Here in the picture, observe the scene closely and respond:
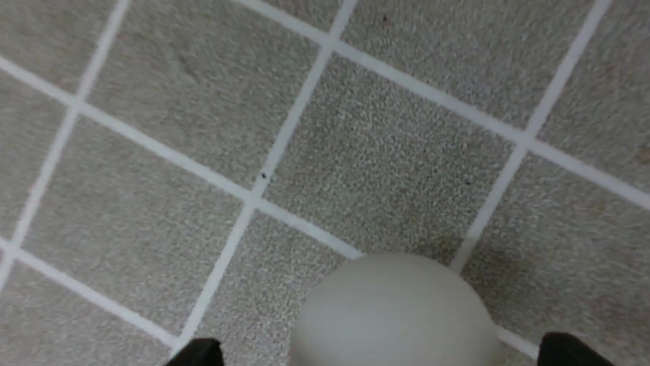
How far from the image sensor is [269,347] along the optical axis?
0.489 feet

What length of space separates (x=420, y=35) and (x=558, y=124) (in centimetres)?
3.5

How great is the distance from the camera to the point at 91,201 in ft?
0.52

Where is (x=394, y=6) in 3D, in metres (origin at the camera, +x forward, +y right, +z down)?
(0.142, 0.015, -0.038)

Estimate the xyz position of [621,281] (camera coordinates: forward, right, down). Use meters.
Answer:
(0.133, 0.063, 0.021)

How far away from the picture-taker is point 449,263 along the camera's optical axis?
141 mm

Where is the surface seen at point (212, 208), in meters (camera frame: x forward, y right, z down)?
(0.151, -0.026, 0.006)

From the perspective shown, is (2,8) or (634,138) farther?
(2,8)

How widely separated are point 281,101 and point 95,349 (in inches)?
2.96

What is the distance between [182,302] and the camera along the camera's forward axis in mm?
153

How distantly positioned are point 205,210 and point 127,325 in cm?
3.4

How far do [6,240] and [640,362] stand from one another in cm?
15.0

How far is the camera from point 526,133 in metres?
0.14

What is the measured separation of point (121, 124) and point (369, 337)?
3.27 inches

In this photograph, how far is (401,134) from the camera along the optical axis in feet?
0.47

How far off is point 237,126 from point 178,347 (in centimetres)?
5.4

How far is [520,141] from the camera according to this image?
13.7 cm

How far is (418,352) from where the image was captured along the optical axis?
0.350 feet

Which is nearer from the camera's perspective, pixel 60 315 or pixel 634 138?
pixel 634 138

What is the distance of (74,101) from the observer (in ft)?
0.52
